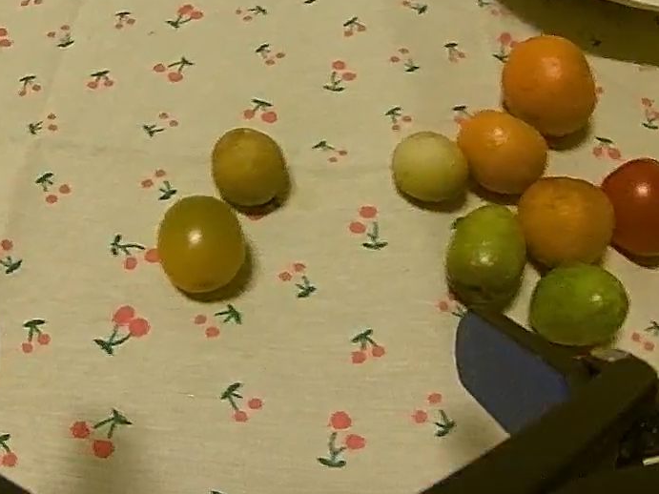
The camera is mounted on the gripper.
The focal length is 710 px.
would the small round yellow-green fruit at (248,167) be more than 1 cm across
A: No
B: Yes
B: Yes
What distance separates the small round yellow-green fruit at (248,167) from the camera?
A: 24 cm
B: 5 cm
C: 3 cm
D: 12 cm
A: 24 cm
